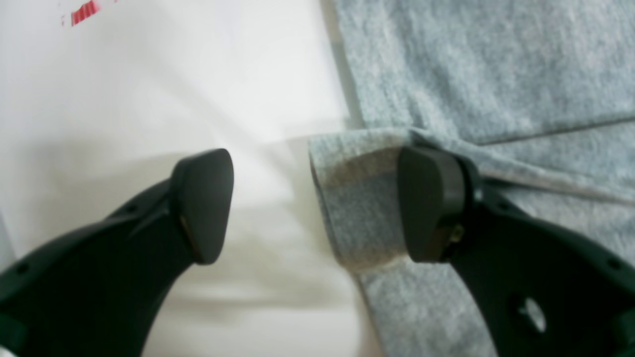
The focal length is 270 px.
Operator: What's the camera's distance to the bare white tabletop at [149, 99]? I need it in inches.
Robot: 7.2 in
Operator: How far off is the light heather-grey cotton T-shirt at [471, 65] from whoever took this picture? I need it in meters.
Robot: 0.127 m
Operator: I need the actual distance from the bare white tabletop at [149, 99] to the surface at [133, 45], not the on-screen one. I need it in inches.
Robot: 1.5 in
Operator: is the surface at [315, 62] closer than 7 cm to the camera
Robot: no
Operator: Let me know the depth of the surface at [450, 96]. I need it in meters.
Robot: 0.131 m
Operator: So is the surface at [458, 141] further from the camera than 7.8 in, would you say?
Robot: no
